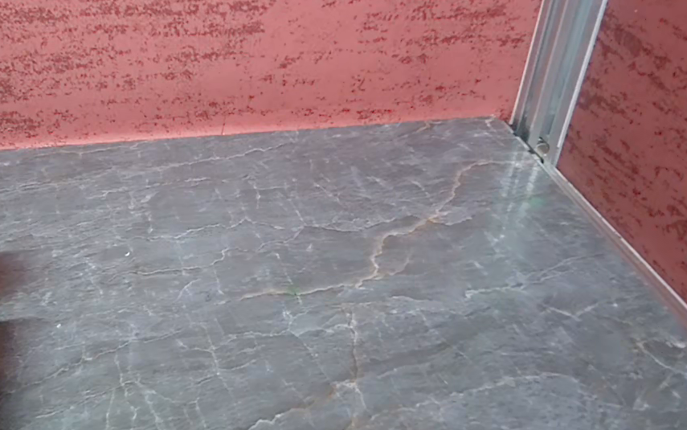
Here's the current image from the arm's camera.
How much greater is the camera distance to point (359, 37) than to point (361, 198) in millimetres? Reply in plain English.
Point (359, 37) is 79 millimeters farther back.
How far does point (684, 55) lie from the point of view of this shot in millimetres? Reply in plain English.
Maybe 389 millimeters.
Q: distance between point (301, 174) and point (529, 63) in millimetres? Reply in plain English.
Just about 229 millimeters.
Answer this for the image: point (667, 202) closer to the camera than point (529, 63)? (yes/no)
Yes
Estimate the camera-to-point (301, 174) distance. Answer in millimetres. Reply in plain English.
Roughly 401 millimeters.
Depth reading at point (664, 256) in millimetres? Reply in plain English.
Close to 408 millimeters.
